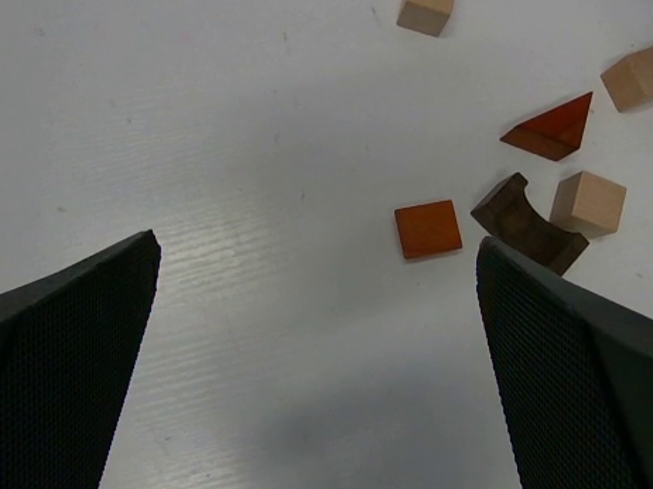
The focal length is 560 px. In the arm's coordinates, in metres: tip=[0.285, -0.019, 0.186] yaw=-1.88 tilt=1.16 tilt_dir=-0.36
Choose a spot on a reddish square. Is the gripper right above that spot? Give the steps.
Reddish square: at (427, 226)
Where the gripper would land: (294, 295)
Offset right in the image ≈ 0.076 m
Offset up in the image ≈ 0.040 m
Image right, in the arm's axes = (cos(yaw), sin(yaw)) = (cos(-1.88), sin(-1.88)) = (-0.304, -0.953)
Image up, in the arm's axes = (-sin(yaw), cos(yaw)) = (0.953, -0.304)
Move = offset right * image right + offset up * image up = 0.076 * (-0.304, -0.953) + 0.040 * (0.953, -0.304) = (0.015, -0.085) m
Goal = tip + move = (0.285, -0.019) + (0.015, -0.085) = (0.300, -0.104) m
Distance to move = sqrt(0.015^2 + (-0.085)^2) = 0.086 m
Lined up (within 0.02 m)? 0.086 >= 0.02, so no
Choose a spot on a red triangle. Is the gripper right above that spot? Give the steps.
Red triangle: at (550, 134)
Where the gripper would land: (294, 295)
Offset right in the image ≈ 0.152 m
Offset up in the image ≈ 0.097 m
Image right, in the arm's axes = (cos(yaw), sin(yaw)) = (cos(-1.88), sin(-1.88)) = (-0.304, -0.953)
Image up, in the arm's axes = (-sin(yaw), cos(yaw)) = (0.953, -0.304)
Move = offset right * image right + offset up * image up = 0.152 * (-0.304, -0.953) + 0.097 * (0.953, -0.304) = (0.046, -0.174) m
Goal = tip + move = (0.285, -0.019) + (0.046, -0.174) = (0.331, -0.193) m
Distance to move = sqrt(0.046^2 + (-0.174)^2) = 0.180 m
Lined up (within 0.02 m)? 0.180 >= 0.02, so no
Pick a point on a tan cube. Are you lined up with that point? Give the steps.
Tan cube: at (587, 208)
Where the gripper would land: (294, 295)
Offset right in the image ≈ 0.171 m
Offset up in the image ≈ 0.053 m
Image right, in the arm's axes = (cos(yaw), sin(yaw)) = (cos(-1.88), sin(-1.88)) = (-0.304, -0.953)
Image up, in the arm's axes = (-sin(yaw), cos(yaw)) = (0.953, -0.304)
Move = offset right * image right + offset up * image up = 0.171 * (-0.304, -0.953) + 0.053 * (0.953, -0.304) = (-0.001, -0.179) m
Goal = tip + move = (0.285, -0.019) + (-0.001, -0.179) = (0.284, -0.198) m
Distance to move = sqrt((-0.001)^2 + (-0.179)^2) = 0.179 m
Lined up (within 0.02 m)? 0.179 >= 0.02, so no
